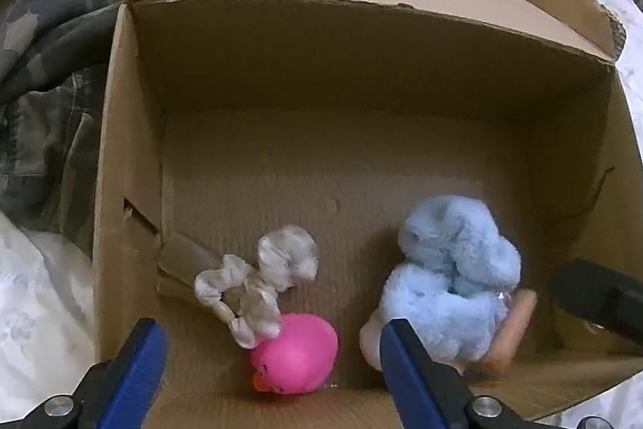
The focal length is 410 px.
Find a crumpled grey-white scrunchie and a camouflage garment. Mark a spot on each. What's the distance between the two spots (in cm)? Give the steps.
Crumpled grey-white scrunchie: pixel (261, 283), depth ≈ 20.3 cm
Camouflage garment: pixel (38, 110), depth ≈ 22.2 cm
Offset across the image ≈ 17.3 cm
Depth offset = 22.2 − 20.3 = 1.9 cm
Total distance = √(offset across the image² + depth offset²) = √(17.3² + 1.9²) = 17.4 cm
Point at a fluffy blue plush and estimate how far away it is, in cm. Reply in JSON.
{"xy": [450, 283], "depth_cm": 20.3}
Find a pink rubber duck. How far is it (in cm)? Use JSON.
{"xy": [297, 356], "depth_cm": 19.2}
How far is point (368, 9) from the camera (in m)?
0.162
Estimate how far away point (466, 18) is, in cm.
16.4
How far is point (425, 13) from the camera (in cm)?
16.3
